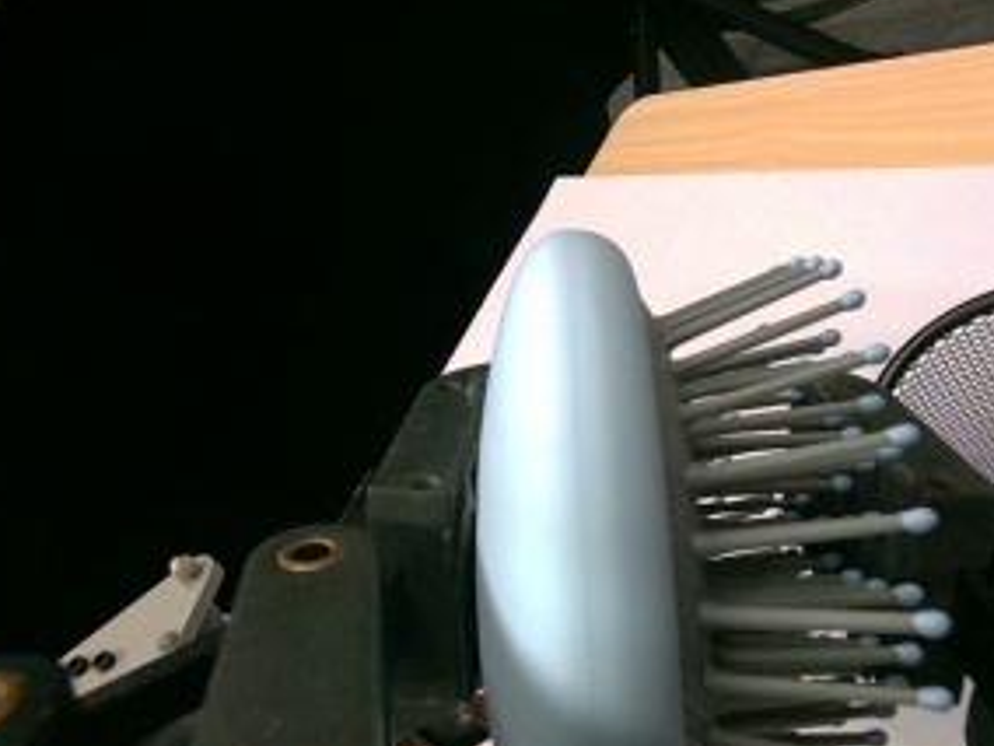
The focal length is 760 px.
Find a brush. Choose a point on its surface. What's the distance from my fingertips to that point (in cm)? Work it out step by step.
Where the fingertips would meet: at (639, 421), depth ≈ 11.2 cm
Brush: at (701, 649), depth ≈ 7.8 cm
Ahead = object depth − fingertip depth = 7.8 − 11.2 = -3.4 cm
Right of the fingertips ≈ 0.4 cm
Down from the fingertips ≈ 2.1 cm
Total distance = √(ahead² + right² + down²) = √((-3.4)² + 0.4² + 2.1²) = 4.0 cm
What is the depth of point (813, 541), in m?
0.079
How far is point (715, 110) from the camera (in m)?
0.544
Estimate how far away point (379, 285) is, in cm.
127.9
